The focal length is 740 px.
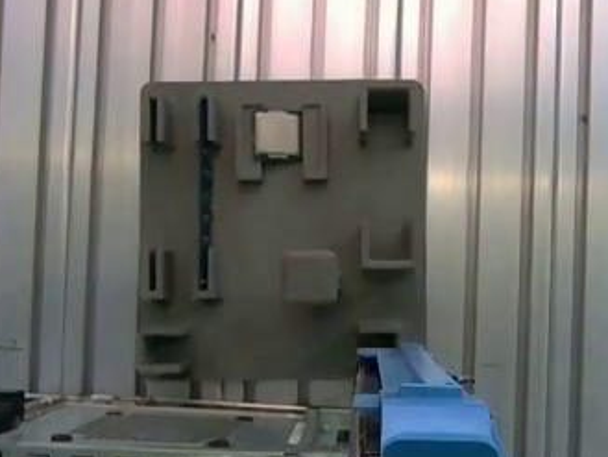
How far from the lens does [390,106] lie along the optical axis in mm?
533

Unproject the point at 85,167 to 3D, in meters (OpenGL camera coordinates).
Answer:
(-0.161, 0.044, -0.564)

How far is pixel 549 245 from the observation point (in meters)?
0.531

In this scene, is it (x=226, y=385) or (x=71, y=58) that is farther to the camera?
(x=71, y=58)

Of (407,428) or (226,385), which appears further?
(226,385)

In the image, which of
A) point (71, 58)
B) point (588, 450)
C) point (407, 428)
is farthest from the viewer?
point (71, 58)

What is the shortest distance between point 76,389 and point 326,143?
257 mm

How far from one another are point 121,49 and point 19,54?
0.076 meters

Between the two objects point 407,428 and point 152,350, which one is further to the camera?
point 152,350

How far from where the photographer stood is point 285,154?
537 millimetres

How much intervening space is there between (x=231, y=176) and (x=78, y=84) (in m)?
0.138

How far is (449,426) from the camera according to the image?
0.373 feet

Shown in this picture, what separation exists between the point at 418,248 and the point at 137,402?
0.745 ft

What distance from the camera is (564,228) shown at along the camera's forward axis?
1.739 feet

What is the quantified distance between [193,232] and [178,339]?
3.07 inches

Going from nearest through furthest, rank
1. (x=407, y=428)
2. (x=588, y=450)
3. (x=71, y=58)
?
(x=407, y=428), (x=588, y=450), (x=71, y=58)

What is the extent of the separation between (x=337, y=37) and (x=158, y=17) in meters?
0.135

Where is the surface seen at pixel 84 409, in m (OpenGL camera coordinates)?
(-0.139, -0.116, -0.472)

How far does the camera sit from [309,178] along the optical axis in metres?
0.531

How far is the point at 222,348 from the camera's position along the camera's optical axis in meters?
0.533

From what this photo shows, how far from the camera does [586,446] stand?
513 millimetres

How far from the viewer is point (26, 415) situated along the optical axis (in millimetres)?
445

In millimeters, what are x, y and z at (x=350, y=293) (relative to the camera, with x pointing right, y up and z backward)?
(34, -47, -530)
